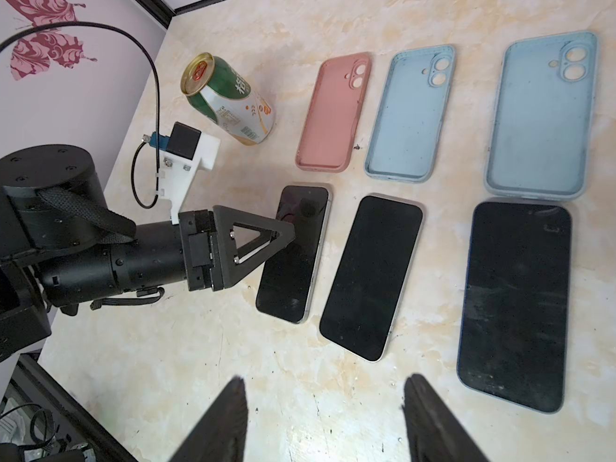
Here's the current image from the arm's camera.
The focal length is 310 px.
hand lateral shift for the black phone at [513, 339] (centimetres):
right 14.5
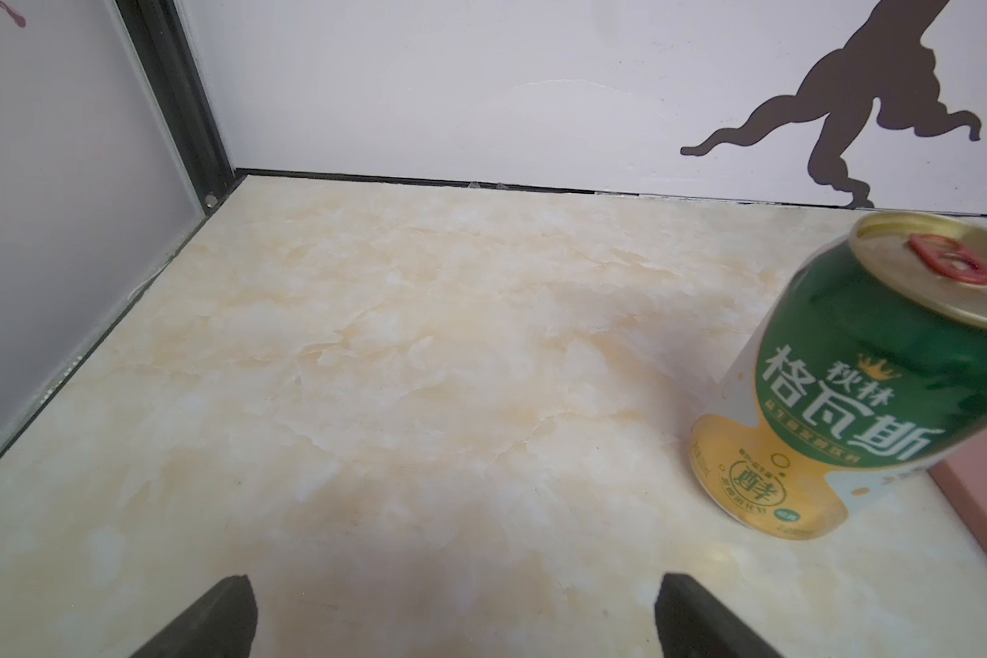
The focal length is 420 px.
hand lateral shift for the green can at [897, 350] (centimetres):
right 12.5
